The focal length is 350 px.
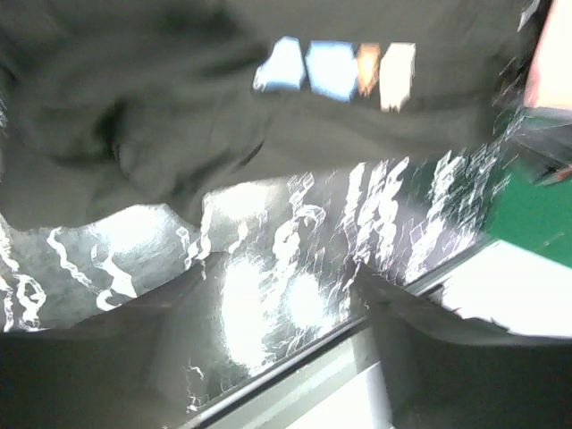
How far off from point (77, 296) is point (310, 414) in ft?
1.484

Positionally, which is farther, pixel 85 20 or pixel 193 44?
pixel 193 44

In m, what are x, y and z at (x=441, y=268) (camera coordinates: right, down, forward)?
(0.293, 0.097, 0.662)

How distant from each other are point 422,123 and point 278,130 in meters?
0.217

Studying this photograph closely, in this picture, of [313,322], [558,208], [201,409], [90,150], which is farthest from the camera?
[558,208]

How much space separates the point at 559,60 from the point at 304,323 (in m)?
0.534

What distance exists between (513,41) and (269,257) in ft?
1.473

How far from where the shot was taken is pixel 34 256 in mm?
214

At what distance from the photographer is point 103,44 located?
173 mm

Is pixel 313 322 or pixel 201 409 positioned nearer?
pixel 201 409

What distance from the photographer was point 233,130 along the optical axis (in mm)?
241

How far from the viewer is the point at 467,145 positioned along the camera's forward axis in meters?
0.515

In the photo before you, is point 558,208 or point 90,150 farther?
point 558,208

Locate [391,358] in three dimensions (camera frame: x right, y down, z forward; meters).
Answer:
(0.027, 0.037, 0.091)

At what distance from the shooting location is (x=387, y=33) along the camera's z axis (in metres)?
0.318

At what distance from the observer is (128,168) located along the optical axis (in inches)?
7.42

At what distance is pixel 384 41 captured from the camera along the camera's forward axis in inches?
12.60

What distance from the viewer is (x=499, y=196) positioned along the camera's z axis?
0.700 m

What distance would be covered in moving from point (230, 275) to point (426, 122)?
296mm

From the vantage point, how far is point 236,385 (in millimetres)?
405

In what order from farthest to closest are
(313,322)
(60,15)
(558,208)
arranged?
(558,208)
(313,322)
(60,15)

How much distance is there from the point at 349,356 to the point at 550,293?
21.00 inches

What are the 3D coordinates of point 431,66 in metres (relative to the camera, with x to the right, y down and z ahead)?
(0.158, -0.166, 0.379)
